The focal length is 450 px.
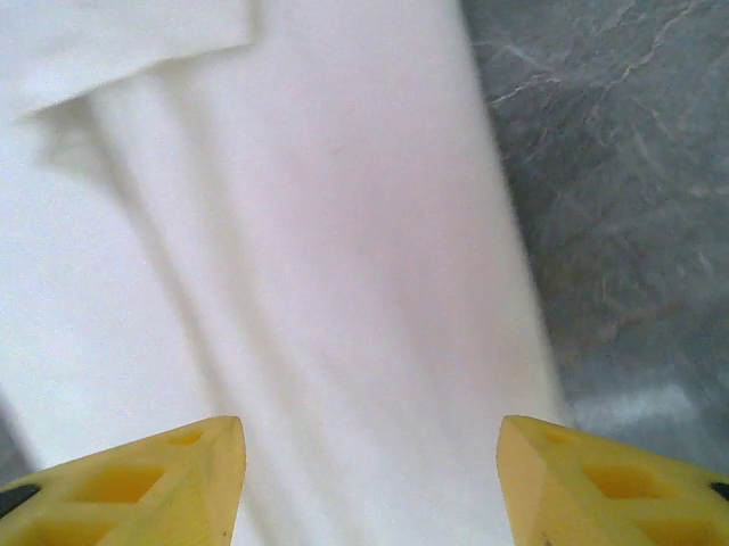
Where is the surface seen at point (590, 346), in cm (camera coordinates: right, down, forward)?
(5.7, 2.0, 11.4)

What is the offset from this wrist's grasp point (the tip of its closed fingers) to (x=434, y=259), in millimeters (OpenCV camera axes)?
(17, -38, 28)

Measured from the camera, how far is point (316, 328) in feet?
0.457

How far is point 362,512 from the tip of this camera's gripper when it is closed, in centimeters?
7.6

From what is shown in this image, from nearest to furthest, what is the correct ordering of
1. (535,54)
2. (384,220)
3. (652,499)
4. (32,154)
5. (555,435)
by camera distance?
(652,499), (555,435), (535,54), (384,220), (32,154)

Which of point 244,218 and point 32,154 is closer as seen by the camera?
point 244,218

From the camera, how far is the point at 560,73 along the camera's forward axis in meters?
0.101

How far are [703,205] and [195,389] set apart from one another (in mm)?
165

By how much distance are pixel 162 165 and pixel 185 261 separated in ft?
0.105

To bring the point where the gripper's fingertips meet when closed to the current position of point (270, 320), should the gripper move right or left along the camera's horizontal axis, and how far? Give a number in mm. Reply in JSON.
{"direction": "left", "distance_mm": 32}

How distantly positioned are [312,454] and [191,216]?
9.0 cm

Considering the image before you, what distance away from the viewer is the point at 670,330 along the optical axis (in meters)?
0.107

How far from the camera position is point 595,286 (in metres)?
0.110

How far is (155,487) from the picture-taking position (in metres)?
0.064

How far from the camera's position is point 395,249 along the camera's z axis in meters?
0.124

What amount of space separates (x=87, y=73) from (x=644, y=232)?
0.172 m

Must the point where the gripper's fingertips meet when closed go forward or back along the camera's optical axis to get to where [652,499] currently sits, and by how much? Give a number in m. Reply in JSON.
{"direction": "back", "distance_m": 0.033}

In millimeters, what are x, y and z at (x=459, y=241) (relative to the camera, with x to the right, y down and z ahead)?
(24, -7, 118)

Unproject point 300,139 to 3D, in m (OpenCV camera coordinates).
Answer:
(-0.020, -0.037, 0.126)

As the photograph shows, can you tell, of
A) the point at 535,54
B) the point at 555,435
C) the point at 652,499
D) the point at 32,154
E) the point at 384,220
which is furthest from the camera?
the point at 32,154

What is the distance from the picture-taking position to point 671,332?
0.107 meters

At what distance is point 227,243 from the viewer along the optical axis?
0.143 metres

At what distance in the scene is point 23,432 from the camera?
0.211 metres

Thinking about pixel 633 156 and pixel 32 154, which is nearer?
pixel 633 156

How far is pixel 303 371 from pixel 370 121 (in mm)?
80
